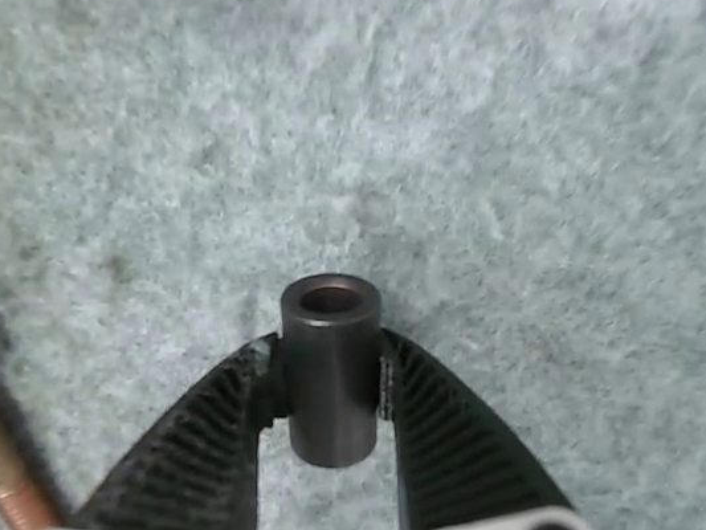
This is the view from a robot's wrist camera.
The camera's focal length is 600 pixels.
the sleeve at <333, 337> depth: 11.2 cm
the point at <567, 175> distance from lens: 13.1 cm
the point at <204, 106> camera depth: 12.4 cm
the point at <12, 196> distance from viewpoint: 12.6 cm
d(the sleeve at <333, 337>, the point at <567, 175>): 6.3 cm
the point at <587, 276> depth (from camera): 13.6 cm
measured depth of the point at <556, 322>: 13.8 cm
